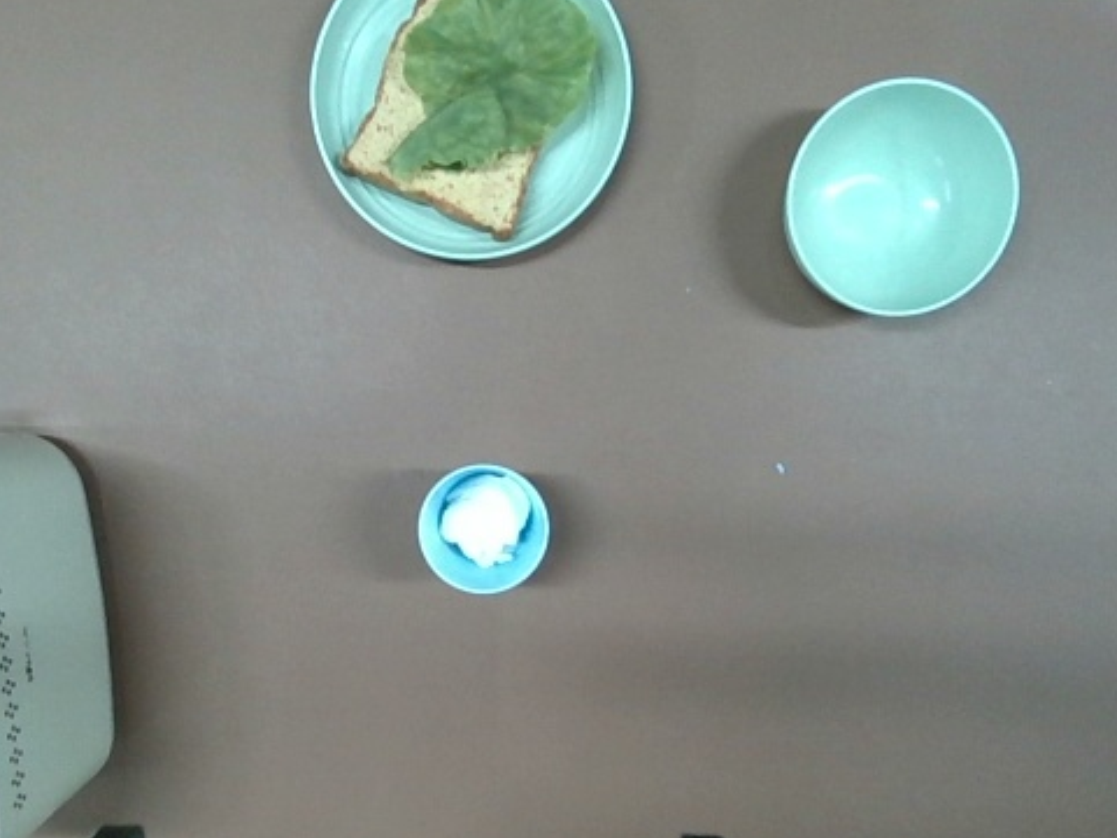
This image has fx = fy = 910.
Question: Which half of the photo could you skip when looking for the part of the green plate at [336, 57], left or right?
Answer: right

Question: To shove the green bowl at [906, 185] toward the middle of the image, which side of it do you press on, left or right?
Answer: right

